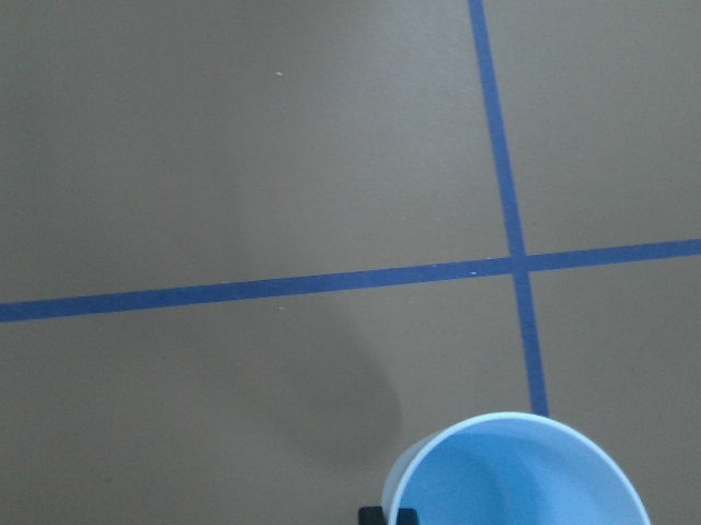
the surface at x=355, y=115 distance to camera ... 12.1 in
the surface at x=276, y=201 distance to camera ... 11.6 in
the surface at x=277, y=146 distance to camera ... 11.8 in
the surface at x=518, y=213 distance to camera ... 12.1 in
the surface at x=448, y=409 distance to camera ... 11.3 in
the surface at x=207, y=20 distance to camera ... 12.1 in
